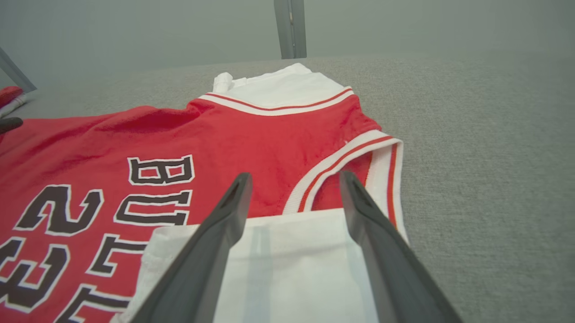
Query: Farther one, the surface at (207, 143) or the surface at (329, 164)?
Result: the surface at (207, 143)
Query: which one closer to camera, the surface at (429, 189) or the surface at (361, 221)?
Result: the surface at (361, 221)
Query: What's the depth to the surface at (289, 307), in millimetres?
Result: 106mm
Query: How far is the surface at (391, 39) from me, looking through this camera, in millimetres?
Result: 582mm
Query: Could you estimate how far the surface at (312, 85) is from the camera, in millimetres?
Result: 237mm
